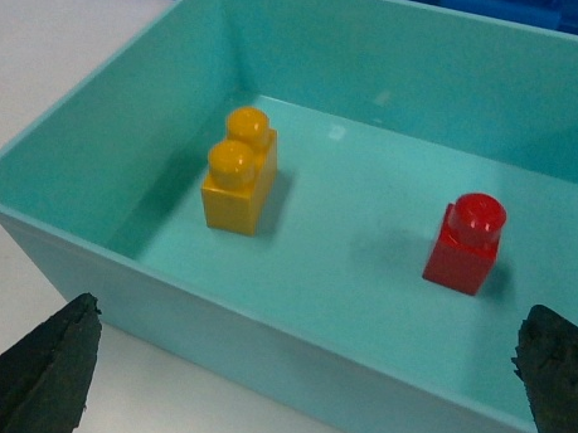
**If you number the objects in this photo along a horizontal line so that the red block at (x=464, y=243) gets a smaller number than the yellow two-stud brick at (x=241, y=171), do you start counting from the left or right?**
Right.

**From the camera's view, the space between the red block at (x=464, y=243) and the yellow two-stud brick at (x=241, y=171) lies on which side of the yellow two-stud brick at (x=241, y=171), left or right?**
Right.

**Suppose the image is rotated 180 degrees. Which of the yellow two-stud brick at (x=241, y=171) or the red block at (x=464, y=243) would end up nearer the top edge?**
The red block.

